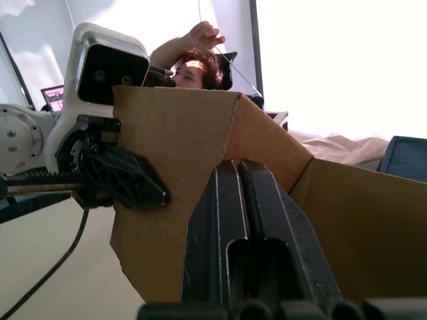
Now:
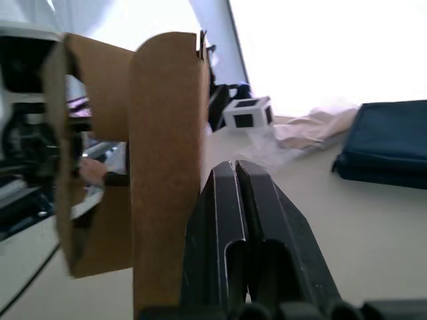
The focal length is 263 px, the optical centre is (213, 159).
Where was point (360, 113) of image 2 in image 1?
[392, 145]
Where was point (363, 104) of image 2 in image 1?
[394, 136]
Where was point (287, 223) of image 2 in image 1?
on the gripper
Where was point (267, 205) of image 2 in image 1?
on the gripper
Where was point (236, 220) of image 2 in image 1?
on the gripper
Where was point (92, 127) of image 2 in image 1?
moved
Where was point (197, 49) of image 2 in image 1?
moved
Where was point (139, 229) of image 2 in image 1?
on the gripper
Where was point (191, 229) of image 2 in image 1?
on the gripper
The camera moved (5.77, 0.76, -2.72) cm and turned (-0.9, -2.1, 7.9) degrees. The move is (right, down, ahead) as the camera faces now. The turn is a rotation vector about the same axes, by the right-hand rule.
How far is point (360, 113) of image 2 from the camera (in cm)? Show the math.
Match in image 1: (392, 145)
Lens distortion: small
Corrected for the turn = (392, 145) rotated by (0.9, 2.1, -7.9) degrees = (403, 115)
Parallax in x = 403 - 360 = 43 px
Pixels from centre = 403 - 213 = 190 px
Depth = (focal length * move right - pixels from centre * move ahead) / parallax = (263 * 5.77 - 190 * (-2.72)) / 43 = (1517.51 - (-516.8)) / 43 = 2034.31 / 43 = 47.3 cm
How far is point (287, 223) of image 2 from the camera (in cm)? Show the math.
Match in image 1: it moves with the camera, so can't triangulate
Depth: about 6.2 cm
